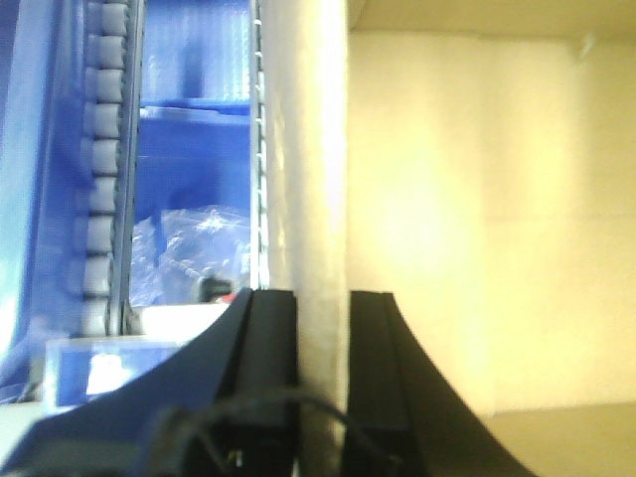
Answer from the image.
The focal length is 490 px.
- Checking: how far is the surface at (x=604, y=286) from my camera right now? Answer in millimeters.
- 340 mm
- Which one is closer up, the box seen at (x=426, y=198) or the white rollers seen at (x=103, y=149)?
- the box
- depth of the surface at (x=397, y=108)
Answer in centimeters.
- 33.0 cm
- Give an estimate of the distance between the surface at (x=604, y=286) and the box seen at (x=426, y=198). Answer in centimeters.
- 13.9 cm
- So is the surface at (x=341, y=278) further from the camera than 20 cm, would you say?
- no
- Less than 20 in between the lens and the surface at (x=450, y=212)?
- yes
